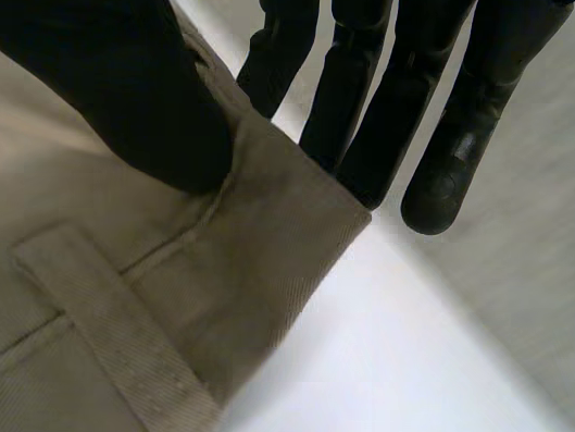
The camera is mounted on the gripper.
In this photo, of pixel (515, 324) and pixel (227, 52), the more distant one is pixel (227, 52).
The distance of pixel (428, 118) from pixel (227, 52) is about thirty-one centimetres.
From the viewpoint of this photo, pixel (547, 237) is forty-eight centimetres away.
